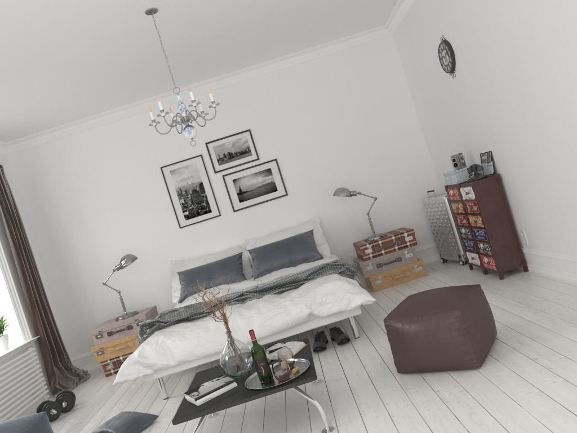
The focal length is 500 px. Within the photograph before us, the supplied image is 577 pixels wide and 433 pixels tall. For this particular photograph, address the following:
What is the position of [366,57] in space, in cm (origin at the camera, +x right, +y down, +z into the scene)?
(99, -201, 633)

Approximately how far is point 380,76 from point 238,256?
2888mm

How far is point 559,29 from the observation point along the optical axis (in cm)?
315

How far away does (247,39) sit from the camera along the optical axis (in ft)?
17.2

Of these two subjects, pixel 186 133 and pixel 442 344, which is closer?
pixel 442 344

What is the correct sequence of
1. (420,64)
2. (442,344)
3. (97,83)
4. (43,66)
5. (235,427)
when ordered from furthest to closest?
(420,64)
(97,83)
(43,66)
(235,427)
(442,344)

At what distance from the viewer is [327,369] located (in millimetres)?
3674

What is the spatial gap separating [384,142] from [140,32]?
3306mm

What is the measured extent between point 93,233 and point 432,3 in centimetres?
471

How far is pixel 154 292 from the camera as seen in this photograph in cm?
633

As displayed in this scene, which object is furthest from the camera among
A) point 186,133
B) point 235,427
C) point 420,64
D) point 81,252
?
point 81,252

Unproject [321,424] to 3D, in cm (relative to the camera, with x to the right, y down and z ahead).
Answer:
(19, 117, 281)

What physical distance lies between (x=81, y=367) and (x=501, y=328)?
16.8 ft

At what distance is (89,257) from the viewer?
6.31m

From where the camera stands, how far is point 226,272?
5.70m

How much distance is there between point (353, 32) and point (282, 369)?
4.71 m

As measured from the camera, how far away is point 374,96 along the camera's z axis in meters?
6.34

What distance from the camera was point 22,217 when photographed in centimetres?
620

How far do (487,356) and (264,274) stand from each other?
303cm

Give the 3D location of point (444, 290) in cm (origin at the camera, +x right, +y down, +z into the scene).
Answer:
(99, 47, 318)

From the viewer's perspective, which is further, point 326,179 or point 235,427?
point 326,179

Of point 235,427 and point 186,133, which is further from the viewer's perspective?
point 186,133

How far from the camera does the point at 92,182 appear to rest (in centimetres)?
630
